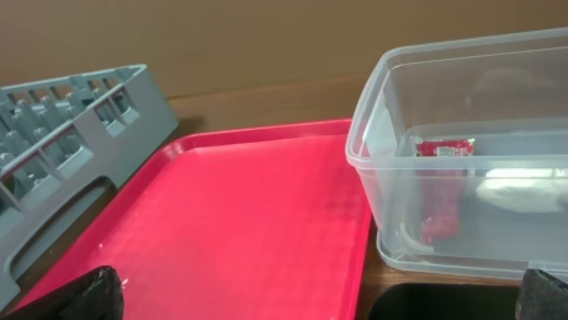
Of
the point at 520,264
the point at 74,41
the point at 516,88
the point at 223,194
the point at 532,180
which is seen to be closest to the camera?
the point at 532,180

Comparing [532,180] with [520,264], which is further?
[520,264]

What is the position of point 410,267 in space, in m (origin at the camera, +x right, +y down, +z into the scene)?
(0.093, 0.078, 0.299)

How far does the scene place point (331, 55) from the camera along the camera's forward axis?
606 mm

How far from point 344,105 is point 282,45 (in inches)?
6.02

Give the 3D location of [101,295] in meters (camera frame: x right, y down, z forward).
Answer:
(-0.038, 0.028, 0.092)

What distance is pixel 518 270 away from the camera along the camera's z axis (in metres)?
0.264

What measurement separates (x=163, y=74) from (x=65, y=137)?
271 mm

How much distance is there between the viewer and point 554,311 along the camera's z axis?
0.078m

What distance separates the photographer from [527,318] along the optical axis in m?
0.088

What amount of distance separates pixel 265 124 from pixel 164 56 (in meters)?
0.252

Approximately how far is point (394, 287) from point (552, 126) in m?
0.248

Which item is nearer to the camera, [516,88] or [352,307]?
[352,307]

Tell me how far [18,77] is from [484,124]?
845 millimetres

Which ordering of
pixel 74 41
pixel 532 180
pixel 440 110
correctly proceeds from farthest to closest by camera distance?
1. pixel 74 41
2. pixel 440 110
3. pixel 532 180

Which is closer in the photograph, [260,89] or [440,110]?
[440,110]

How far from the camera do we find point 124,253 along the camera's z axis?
0.417 metres

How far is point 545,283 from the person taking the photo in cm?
8.2

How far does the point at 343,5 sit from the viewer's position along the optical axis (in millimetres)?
557

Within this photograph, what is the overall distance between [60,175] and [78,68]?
0.379 metres

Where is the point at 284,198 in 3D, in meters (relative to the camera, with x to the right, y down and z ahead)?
(0.002, 0.037, 0.413)

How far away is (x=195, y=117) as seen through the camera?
2.115ft

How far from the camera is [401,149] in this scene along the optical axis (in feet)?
1.290
